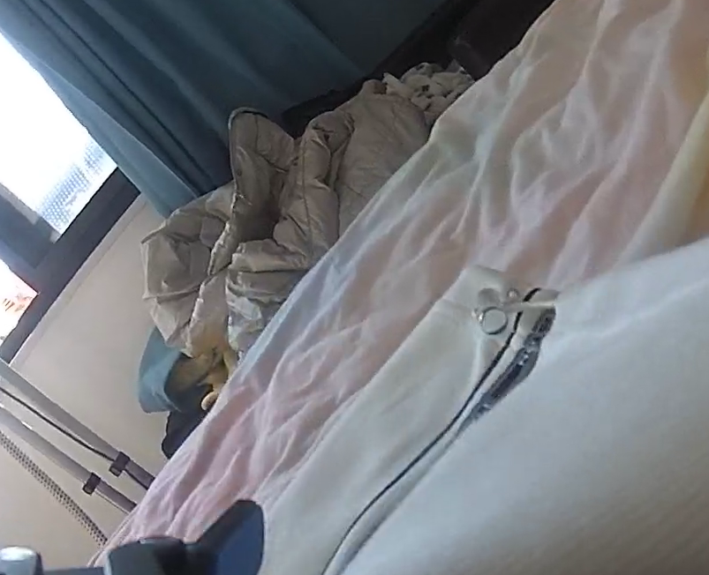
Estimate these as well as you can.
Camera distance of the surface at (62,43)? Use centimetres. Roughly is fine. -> 139
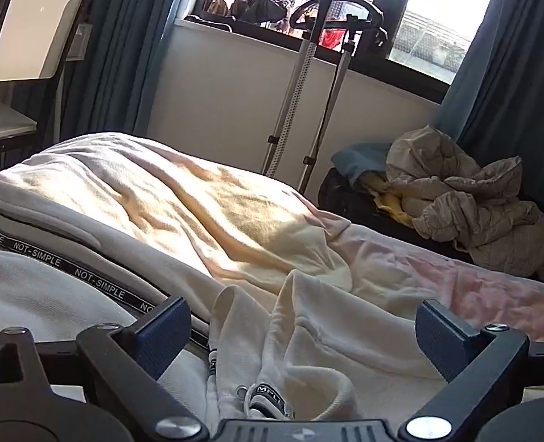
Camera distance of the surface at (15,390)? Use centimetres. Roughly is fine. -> 7
